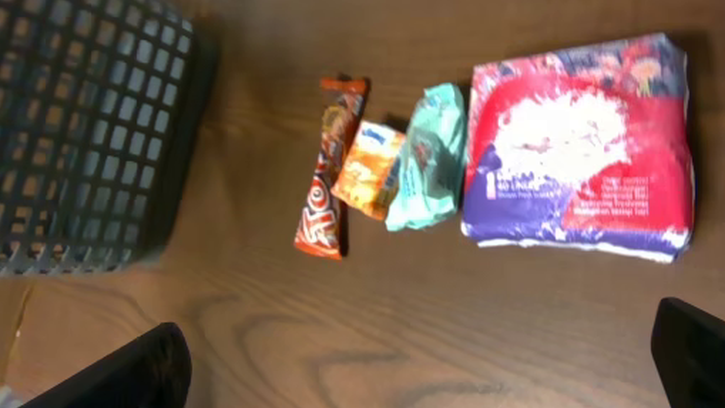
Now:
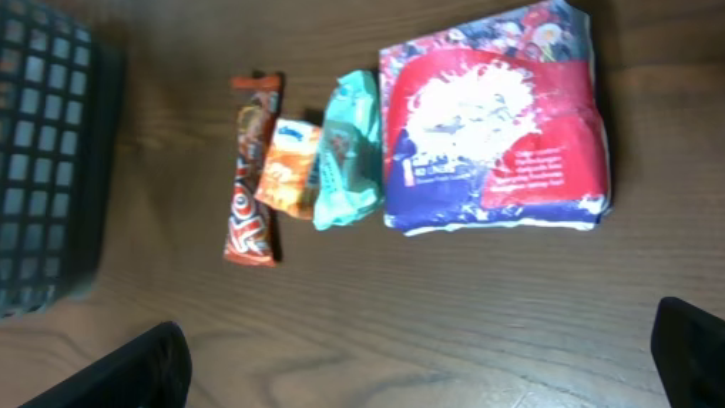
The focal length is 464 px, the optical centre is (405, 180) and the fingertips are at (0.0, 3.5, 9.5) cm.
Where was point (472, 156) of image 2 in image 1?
[558, 176]
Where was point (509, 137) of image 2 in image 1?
[597, 163]
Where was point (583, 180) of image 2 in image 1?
[668, 213]
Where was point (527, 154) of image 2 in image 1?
[614, 181]
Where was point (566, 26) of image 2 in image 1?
[666, 63]
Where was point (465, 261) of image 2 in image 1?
[533, 279]
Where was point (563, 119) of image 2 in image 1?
[654, 151]
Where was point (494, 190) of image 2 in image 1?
[577, 212]
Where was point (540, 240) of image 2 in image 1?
[613, 267]
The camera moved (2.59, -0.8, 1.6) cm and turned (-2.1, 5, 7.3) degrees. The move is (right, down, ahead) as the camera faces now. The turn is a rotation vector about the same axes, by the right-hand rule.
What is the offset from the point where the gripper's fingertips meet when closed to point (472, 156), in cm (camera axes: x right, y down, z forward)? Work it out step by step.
Match in image 1: (558, 176)
Lens distortion: small
With the camera's turn undone = (558, 176) rotated by (2.1, -5, -7.3) degrees = (512, 143)
Disparity in x = 512 - 472 = 40 px
Pixels from centre = 512 - 405 = 107 px
Depth = (focal length * move right - pixels from centre * move ahead) / disparity = (464 * 2.59 - 107 * 1.6) / 40 = (1201.76 - 171.2) / 40 = 1030.56 / 40 = 25.8 cm
Right of the camera = (x - centre x) * depth / focal length = (472 - 405) * 25.8 / 464 = 3.7 cm
Down from the camera = (y - centre y) * depth / focal length = (156 - 180) * 25.8 / 464 = -1.3 cm
From the fingertips = (right, down, depth) - fingertips = (3.7, -1.3, 25.8) - (0.0, 3.5, 9.5) = (3.7, -4.8, 16.3) cm
If I closed now, would that point be between the fingertips? no
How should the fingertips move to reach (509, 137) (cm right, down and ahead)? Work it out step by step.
Match in image 1: (597, 163)
Lens distortion: small
With the camera's turn undone = (597, 163) rotated by (2.1, -5, -7.3) degrees = (547, 126)
Disparity in x = 547 - 509 = 38 px
Pixels from centre = 547 - 405 = 142 px
Depth = (focal length * move right - pixels from centre * move ahead) / disparity = (464 * 2.59 - 142 * 1.6) / 38 = (1201.76 - 227.2) / 38 = 974.56 / 38 = 25.6 cm
Right of the camera = (x - centre x) * depth / focal length = (509 - 405) * 25.6 / 464 = 5.7 cm
Down from the camera = (y - centre y) * depth / focal length = (137 - 180) * 25.6 / 464 = -2.4 cm
From the fingertips = (right, down, depth) - fingertips = (5.7, -2.4, 25.6) - (0.0, 3.5, 9.5) = (5.7, -5.9, 16.1) cm
If I closed now, would that point be between the fingertips? no
